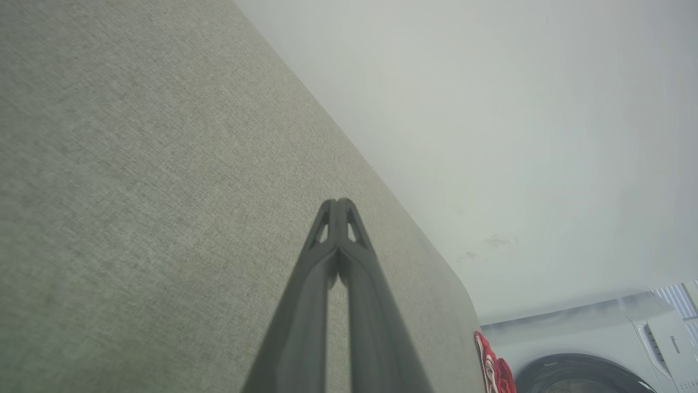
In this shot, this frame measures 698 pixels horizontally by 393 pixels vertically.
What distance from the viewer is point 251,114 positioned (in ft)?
0.837

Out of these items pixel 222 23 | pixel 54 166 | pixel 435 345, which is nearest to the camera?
pixel 54 166

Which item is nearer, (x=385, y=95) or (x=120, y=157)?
(x=120, y=157)

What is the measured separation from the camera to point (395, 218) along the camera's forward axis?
1.410 feet

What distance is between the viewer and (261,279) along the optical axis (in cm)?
19.2

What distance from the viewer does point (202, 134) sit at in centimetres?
20.1

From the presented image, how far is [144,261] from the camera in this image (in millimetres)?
141

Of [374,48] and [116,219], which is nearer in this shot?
[116,219]

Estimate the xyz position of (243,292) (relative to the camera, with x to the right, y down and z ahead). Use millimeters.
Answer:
(-72, 72, 178)

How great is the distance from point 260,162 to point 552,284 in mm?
1157

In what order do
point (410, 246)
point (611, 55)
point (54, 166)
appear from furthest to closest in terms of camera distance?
point (611, 55), point (410, 246), point (54, 166)

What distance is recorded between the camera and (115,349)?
0.392 feet

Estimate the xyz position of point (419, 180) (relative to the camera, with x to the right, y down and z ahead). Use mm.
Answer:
(194, -17, 749)

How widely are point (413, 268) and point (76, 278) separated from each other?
37.0 cm

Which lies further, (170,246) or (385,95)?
(385,95)

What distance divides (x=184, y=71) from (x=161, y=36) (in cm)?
3.3

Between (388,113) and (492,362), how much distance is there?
1.910 feet

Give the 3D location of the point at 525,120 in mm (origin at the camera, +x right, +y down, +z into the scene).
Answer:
(410, -153, 615)

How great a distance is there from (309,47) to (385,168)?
354 millimetres

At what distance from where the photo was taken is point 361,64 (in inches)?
22.84

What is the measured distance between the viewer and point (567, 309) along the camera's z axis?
1.057 m

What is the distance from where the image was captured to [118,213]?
139mm

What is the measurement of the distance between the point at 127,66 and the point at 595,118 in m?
0.827
